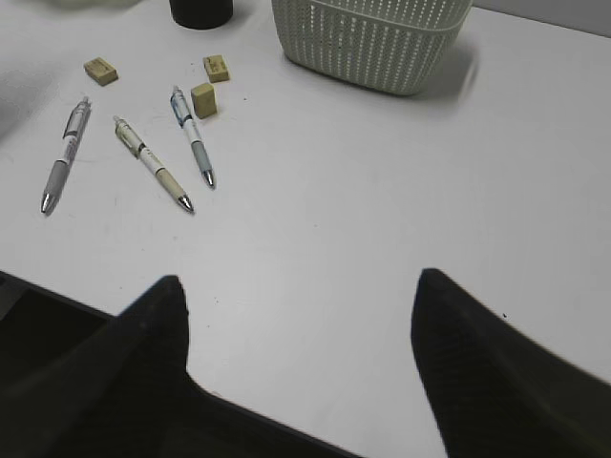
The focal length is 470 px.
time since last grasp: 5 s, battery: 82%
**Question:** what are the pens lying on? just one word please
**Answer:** table

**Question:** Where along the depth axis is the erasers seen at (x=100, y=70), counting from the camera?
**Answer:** Approx. 0.509 m.

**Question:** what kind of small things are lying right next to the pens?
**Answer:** some small tan blocks are lying next to the pens.

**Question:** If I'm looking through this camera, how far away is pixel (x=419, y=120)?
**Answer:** Approx. 0.497 m.

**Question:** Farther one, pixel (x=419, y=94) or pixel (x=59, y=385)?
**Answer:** Pixel (x=419, y=94).

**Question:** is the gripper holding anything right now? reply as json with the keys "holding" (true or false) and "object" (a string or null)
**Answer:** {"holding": false, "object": null}

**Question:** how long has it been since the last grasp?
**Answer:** it's been 5 seconds since the last grasp.

